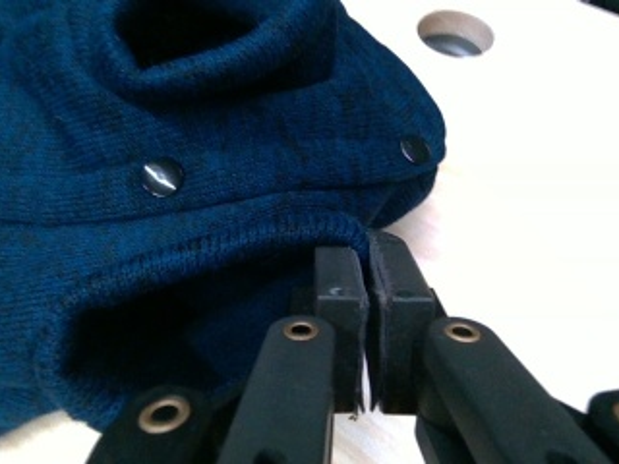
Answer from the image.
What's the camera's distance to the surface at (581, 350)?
170mm.
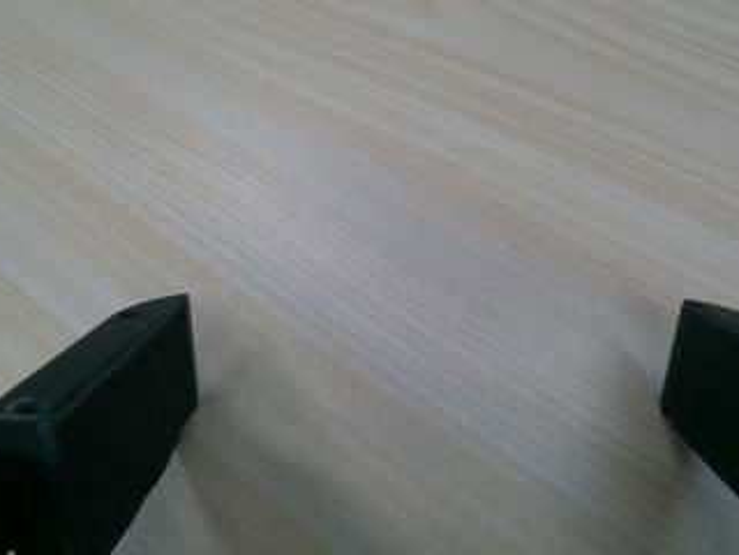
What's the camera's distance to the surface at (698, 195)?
123mm.
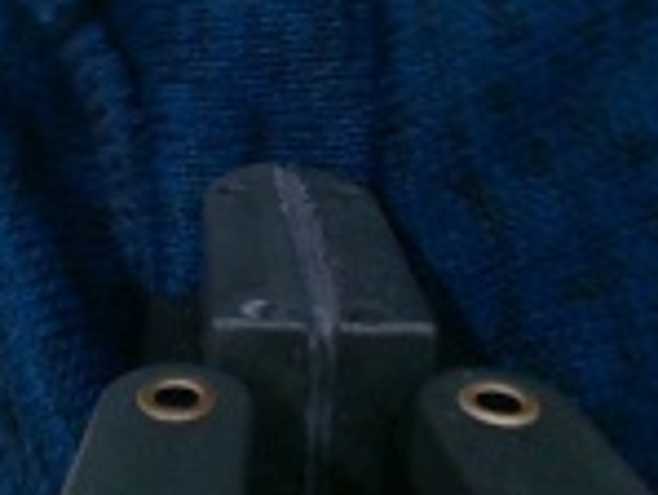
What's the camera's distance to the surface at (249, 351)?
78mm.
